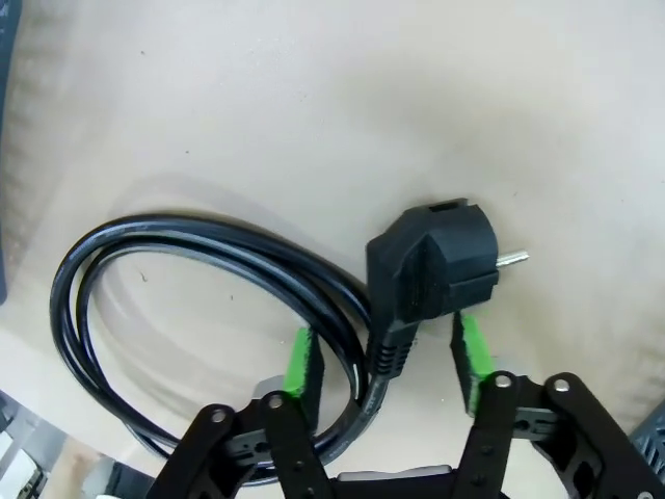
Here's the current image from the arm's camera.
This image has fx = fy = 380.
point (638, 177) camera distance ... 12 cm.
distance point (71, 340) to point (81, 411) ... 11 cm.
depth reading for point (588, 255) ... 14 cm.
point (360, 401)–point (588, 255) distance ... 12 cm.
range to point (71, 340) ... 15 cm.
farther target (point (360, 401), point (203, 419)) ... Point (360, 401).
